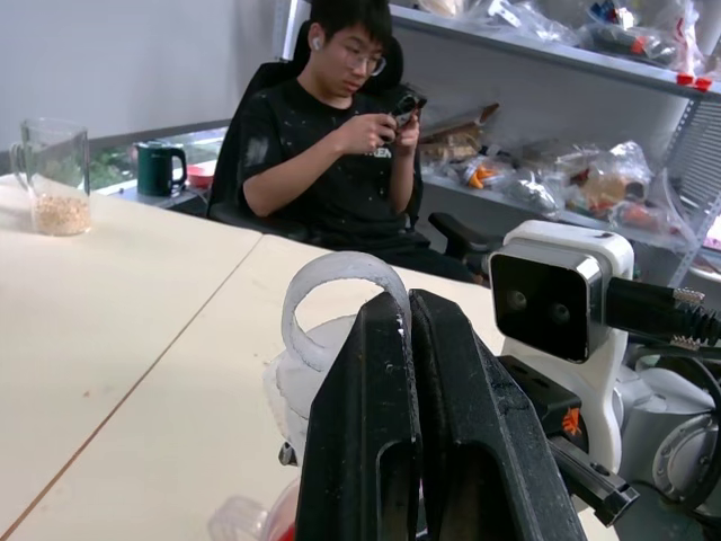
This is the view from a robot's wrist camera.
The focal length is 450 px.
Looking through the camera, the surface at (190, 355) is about 388 mm away.
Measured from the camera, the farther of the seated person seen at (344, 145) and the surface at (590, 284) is the seated person seen at (344, 145).
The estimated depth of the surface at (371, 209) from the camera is 1078 mm.
